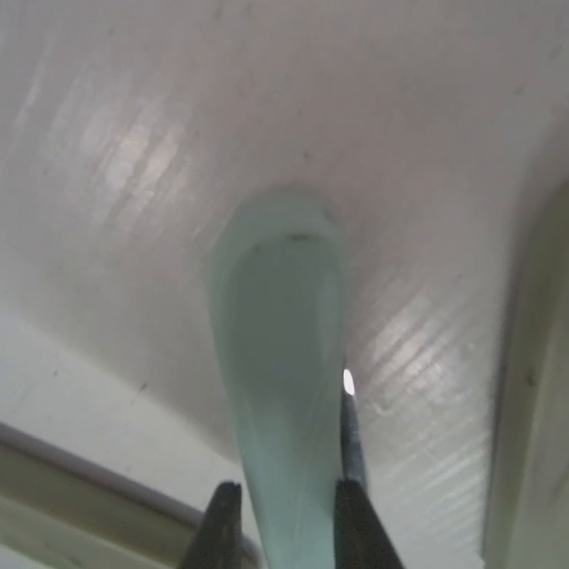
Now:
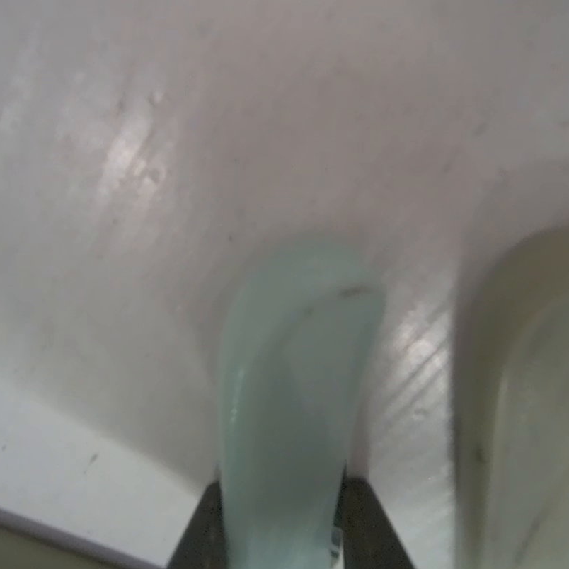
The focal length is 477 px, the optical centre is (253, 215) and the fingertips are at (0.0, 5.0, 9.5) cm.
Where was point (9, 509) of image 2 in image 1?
[51, 442]
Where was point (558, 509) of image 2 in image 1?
out of view
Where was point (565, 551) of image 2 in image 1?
out of view
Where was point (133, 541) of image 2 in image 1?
[169, 480]
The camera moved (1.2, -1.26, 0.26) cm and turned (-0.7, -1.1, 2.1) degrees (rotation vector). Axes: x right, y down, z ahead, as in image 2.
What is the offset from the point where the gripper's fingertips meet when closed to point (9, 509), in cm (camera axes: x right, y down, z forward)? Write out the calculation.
Same point in image 1: (51, 442)
Lens distortion: small
Without the rotation = (51, 442) rotated by (0.7, 1.1, -2.1) degrees = (71, 440)
Disparity in y = 440 − 509 = -69 px
Pixels from centre = 440 − 215 = 225 px
Depth = (focal length × move down − pixels from centre × move ahead) / disparity = (477 × (-1.26) − 225 × 0.26) / (-69) = (-601.02 − 58.5) / (-69) = -659.52 / (-69) = 9.6 cm
Right of the camera ≈ -5.0 cm
Down from the camera ≈ 5.5 cm
Offset = (right, down, depth) − fingertips = (-5.0, 5.5, 9.6) − (0.0, 5.0, 9.5) = (-5.0, 0.5, 0.1) cm
If I closed now, would that point be between the fingertips? maybe
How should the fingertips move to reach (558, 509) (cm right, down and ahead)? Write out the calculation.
Same point in image 1: out of view, so can't triangulate
Estimated depth ≈ 8.0 cm
Right of the camera ≈ 5.1 cm
Down from the camera ≈ 4.6 cm
Offset = (right, down, depth) − fingertips = (5.1, 4.6, 8.0) − (0.0, 5.0, 9.5) = (5.1, -0.4, -1.5) cm
If I closed now, would that point be between the fingertips? no
